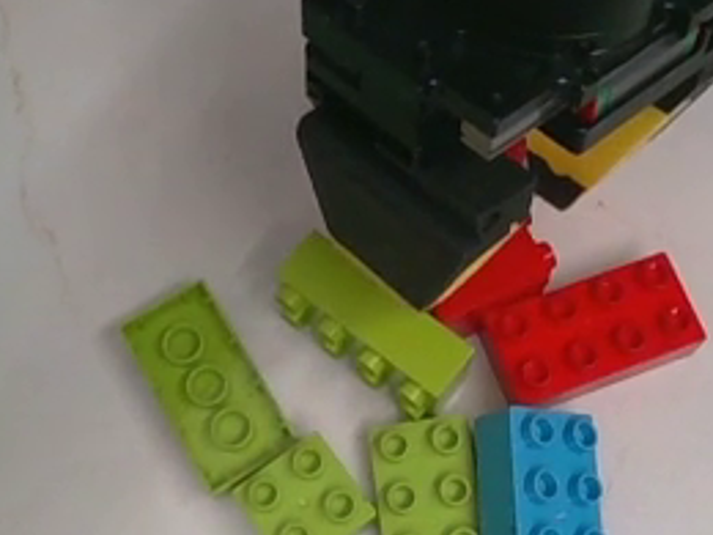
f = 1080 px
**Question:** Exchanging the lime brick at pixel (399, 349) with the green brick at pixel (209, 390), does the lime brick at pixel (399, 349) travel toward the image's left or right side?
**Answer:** left

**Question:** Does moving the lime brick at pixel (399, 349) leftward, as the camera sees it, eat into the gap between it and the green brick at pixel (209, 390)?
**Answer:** yes

